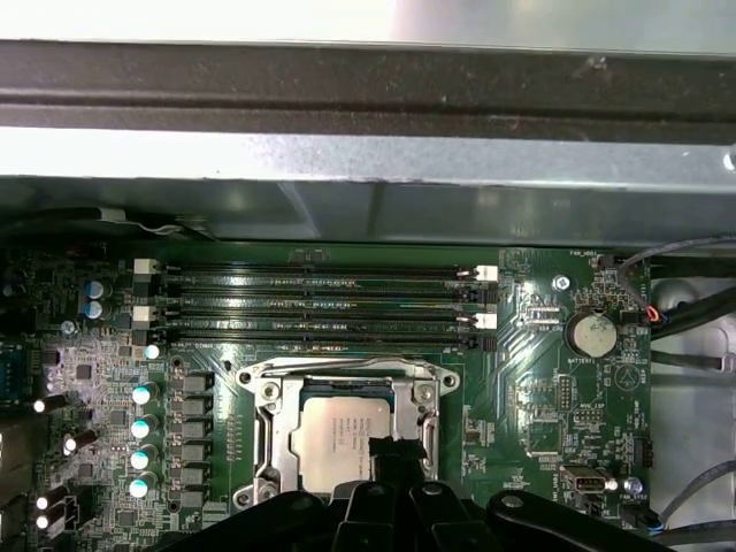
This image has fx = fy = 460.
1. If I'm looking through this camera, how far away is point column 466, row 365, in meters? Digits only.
0.21
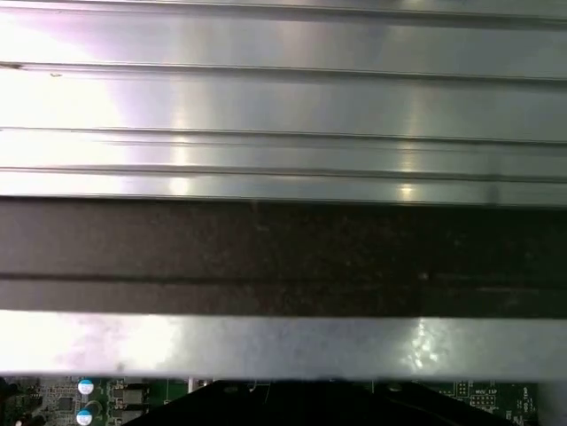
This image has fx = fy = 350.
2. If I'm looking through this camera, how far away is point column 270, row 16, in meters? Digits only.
0.21
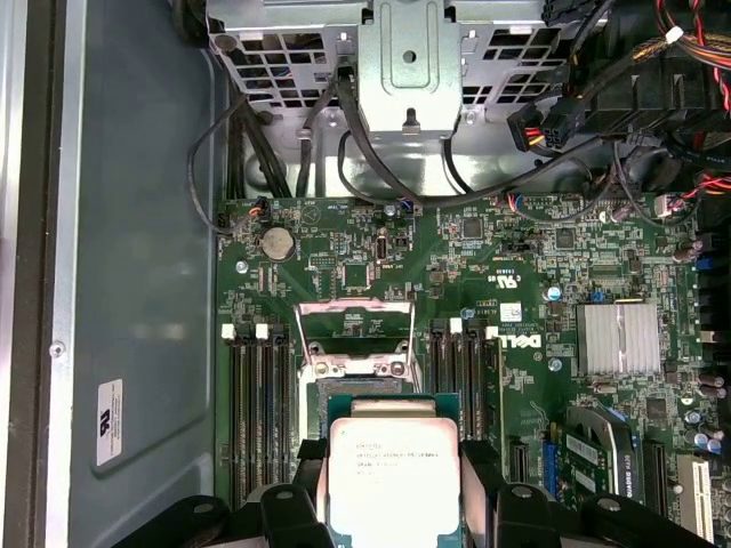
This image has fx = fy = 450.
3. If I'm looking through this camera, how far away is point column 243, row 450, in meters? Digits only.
0.28
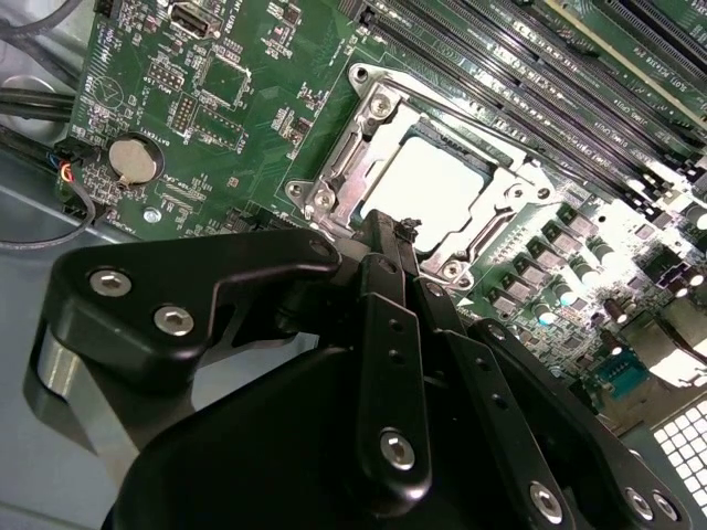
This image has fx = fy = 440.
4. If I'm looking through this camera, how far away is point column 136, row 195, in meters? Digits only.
0.20
